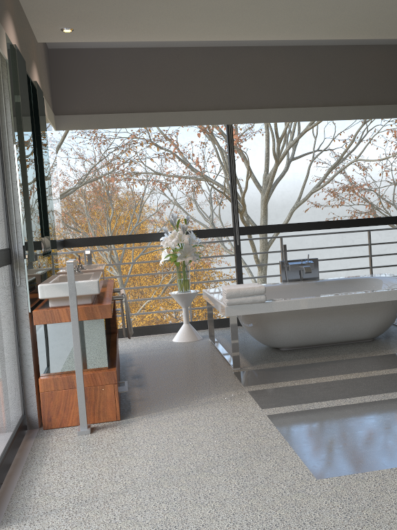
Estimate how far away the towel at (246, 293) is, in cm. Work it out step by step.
Opposite edges: (221, 295), (265, 291)
True span ≈ 35.3 cm
Span in pixels = √((265 − 221)² + (295 − 291)²) = 44 px
Focal length ≈ 610 px
Distance = focal length × true span ÷ span in pixels = 610 × 35.3 ÷ 44 = 489.4 cm
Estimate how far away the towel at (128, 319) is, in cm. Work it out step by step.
Opposite edges: (120, 288), (129, 338)
True span ≈ 38.4 cm
Span in pixels = √((129 − 120)² + (338 − 288)²) = 51 px
Distance = focal length × true span ÷ span in pixels = 610 × 38.4 ÷ 51 = 459.3 cm
